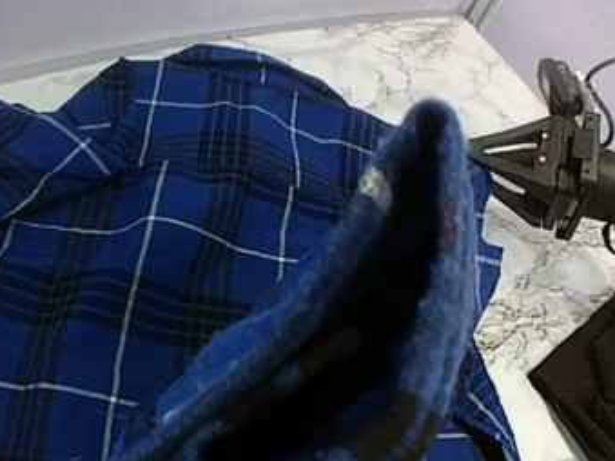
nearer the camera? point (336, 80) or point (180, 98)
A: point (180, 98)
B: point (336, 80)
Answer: A
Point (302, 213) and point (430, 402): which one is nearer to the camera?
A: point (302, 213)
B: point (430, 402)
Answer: B
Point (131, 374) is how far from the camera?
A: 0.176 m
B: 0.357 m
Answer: B
